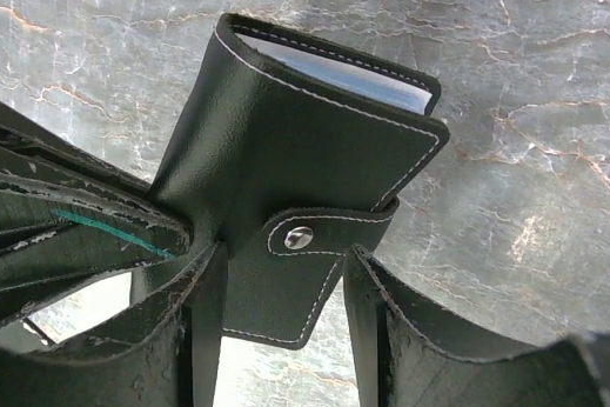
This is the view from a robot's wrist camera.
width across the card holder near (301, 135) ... 7.4 cm
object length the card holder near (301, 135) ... 10.3 cm
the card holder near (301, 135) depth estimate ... 12.2 cm
